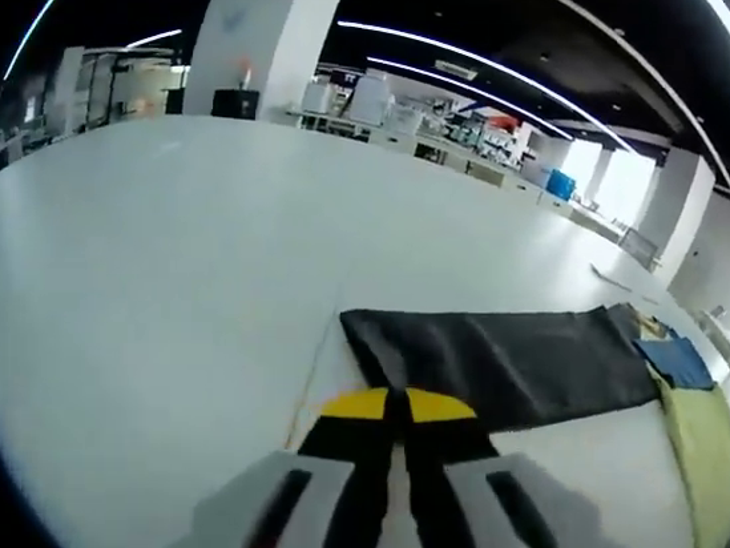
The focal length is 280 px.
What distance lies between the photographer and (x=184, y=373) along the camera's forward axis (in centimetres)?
11.1

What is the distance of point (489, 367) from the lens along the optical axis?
16.0cm

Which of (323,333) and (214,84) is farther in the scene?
(214,84)

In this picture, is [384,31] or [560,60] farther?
[384,31]

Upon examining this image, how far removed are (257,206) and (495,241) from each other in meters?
0.316

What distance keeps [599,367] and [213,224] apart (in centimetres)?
37.8

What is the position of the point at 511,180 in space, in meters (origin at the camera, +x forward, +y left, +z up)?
(2.092, -1.249, 0.818)

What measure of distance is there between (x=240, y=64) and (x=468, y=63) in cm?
503.4

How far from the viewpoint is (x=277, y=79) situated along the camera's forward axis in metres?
1.928

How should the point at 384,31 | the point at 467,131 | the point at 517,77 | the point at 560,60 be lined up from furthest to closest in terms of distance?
the point at 467,131
the point at 517,77
the point at 384,31
the point at 560,60

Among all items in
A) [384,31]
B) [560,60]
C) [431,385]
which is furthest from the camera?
[384,31]

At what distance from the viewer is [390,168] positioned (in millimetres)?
604

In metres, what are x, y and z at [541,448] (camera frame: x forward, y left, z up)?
(0.111, -0.095, -0.100)

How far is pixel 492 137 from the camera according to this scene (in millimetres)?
5314

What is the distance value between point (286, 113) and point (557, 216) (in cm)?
233.6

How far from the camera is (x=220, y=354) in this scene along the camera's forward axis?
0.418ft

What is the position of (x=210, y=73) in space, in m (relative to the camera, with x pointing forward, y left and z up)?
(1.741, 1.444, 1.754)

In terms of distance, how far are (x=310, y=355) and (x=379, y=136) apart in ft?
7.301

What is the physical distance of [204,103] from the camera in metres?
1.881

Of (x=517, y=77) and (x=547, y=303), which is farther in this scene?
(x=517, y=77)

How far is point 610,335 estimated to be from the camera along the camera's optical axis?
224 mm

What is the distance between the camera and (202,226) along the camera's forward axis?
0.729ft

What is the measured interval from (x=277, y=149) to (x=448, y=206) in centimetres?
37.5
